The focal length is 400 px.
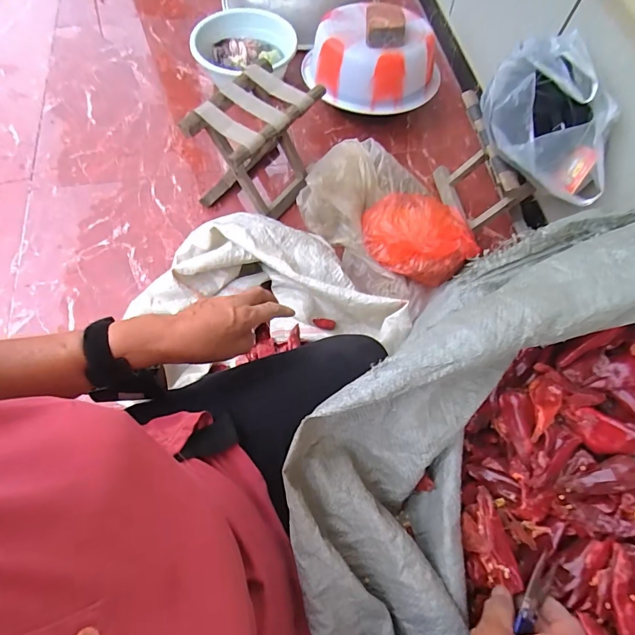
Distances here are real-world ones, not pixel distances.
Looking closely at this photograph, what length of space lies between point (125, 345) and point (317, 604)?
280 mm

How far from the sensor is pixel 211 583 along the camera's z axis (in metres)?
0.253

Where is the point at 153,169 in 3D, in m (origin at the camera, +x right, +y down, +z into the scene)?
(-0.488, -0.443, 1.193)

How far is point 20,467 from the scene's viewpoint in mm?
193

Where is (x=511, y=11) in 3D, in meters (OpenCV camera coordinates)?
(0.694, -1.097, 1.410)

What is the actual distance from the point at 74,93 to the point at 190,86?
1.186 feet

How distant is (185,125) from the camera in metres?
0.931

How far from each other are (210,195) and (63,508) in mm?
1061

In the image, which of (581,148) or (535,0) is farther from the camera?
(535,0)

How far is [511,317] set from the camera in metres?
0.331

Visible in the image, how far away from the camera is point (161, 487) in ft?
0.832

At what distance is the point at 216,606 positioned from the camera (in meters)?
0.247

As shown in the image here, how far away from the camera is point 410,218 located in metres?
1.063

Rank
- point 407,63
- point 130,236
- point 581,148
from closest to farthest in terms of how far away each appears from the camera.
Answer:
point 581,148, point 130,236, point 407,63

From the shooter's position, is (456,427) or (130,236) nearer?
(456,427)

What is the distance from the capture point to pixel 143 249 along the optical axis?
1101 millimetres

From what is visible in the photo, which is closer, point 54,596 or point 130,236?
point 54,596

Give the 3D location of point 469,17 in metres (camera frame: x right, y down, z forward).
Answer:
(0.555, -1.092, 1.431)

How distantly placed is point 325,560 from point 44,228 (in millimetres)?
1167

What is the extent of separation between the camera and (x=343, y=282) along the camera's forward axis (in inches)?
36.77

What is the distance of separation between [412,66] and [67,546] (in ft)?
4.692

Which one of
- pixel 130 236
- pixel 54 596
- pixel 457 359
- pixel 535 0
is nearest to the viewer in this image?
pixel 54 596

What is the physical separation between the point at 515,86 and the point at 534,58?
0.056 metres
